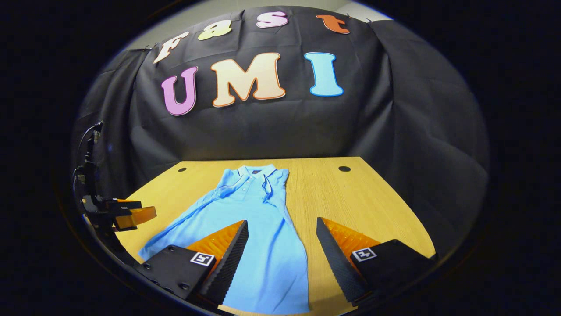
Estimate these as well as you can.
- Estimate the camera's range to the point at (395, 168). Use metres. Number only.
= 0.686
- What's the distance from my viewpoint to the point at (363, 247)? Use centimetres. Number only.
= 7.2
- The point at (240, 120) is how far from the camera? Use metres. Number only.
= 0.637
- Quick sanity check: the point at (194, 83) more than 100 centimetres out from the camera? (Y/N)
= N
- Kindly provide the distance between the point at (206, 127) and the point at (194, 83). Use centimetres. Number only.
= 29.2
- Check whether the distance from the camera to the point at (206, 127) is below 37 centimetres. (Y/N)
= N
